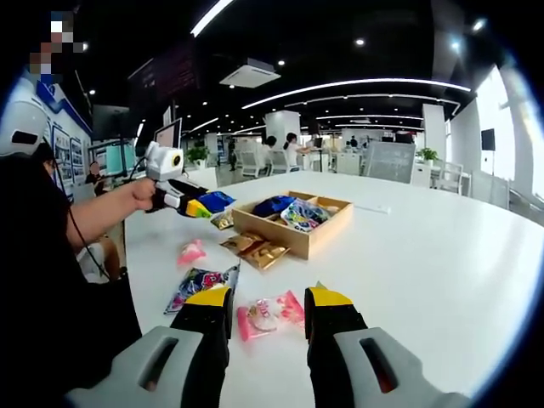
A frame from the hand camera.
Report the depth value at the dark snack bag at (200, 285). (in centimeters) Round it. 20 centimeters
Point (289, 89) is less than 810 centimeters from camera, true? yes
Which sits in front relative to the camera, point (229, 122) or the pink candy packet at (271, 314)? the pink candy packet at (271, 314)
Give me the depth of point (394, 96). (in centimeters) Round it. 323 centimeters
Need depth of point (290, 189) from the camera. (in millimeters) 737 millimeters
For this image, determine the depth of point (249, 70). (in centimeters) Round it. 248 centimeters
